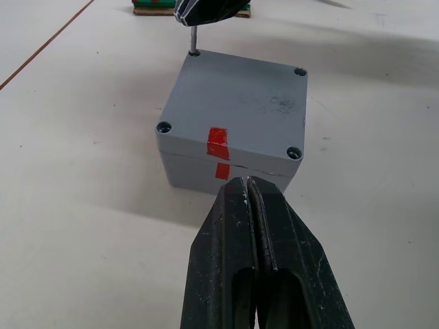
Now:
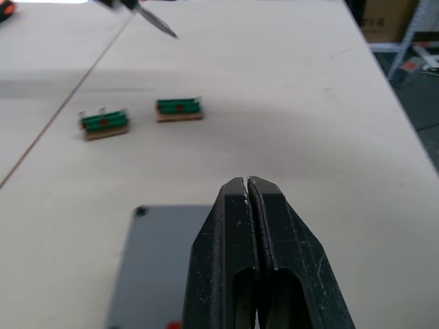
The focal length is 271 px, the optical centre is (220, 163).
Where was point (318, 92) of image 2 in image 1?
[371, 18]
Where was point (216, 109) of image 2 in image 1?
[265, 12]
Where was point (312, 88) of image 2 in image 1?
[365, 13]
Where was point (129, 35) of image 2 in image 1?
out of view
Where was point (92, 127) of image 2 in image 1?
[141, 1]
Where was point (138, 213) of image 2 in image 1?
[193, 58]
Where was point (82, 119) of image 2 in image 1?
out of view
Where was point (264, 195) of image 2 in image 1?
on the gripper
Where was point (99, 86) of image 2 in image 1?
out of view
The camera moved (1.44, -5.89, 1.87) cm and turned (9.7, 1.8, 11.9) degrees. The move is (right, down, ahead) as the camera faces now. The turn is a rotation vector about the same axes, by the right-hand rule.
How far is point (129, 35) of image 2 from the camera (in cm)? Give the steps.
Same point in image 1: out of view, so can't triangulate
Estimated depth ≈ 43.5 cm
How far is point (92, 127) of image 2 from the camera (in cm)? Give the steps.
Same point in image 1: (141, 1)
Lens distortion: small
With the camera's turn undone = (141, 1) rotated by (-9.7, -1.8, -11.9) degrees = (113, 75)
Disparity in y = 75 - 127 = -52 px
Pixels from centre = 75 - 163 = -88 px
Depth = (focal length · move down - pixels from centre · move ahead) / disparity = (271 · (-5.89) - (-88) · 1.87) / (-52) = (-1596.19 - (-164.56)) / (-52) = -1431.63 / (-52) = 27.5 cm
